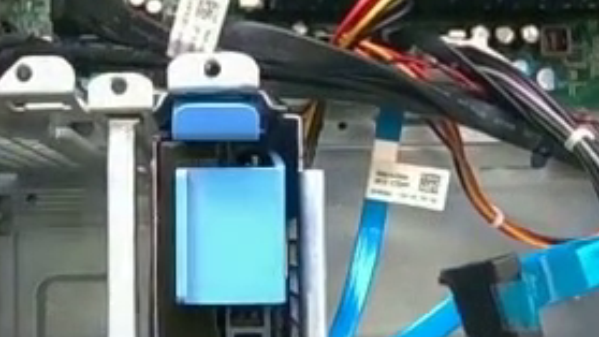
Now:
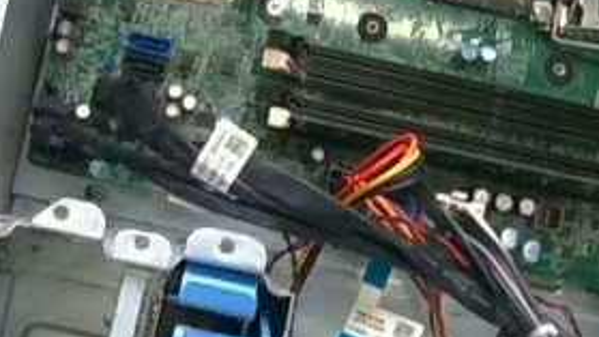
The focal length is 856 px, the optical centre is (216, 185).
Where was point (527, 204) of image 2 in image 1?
[529, 32]
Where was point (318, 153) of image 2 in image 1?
[301, 27]
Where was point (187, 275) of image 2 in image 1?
[177, 107]
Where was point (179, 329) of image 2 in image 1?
[181, 171]
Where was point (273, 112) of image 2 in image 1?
out of view
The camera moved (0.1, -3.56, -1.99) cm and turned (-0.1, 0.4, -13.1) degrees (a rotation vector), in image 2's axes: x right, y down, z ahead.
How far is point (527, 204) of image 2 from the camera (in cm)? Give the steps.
In image 1: (529, 32)
Lens distortion: small
Corrected for the turn = (529, 32) rotated by (0.1, -0.4, 13.1) degrees = (549, 105)
Disparity in y = 105 - 204 = -99 px
Pixels from centre = 105 - 185 = -80 px
Depth = (focal length * move down - pixels from centre * move ahead) / disparity = (856 * (-3.56) - (-80) * (-1.99)) / (-99) = (-3047.36 - 159.2) / (-99) = -3206.56 / (-99) = 32.4 cm
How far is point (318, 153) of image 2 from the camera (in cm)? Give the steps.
In image 1: (301, 27)
Lens distortion: small
Corrected for the turn = (301, 27) rotated by (0.1, -0.4, 13.1) degrees = (329, 48)
Disparity in y = 48 - 153 = -105 px
Pixels from centre = 48 - 185 = -137 px
Depth = (focal length * move down - pixels from centre * move ahead) / disparity = (856 * (-3.56) - (-137) * (-1.99)) / (-105) = (-3047.36 - 272.63) / (-105) = -3319.99 / (-105) = 31.6 cm
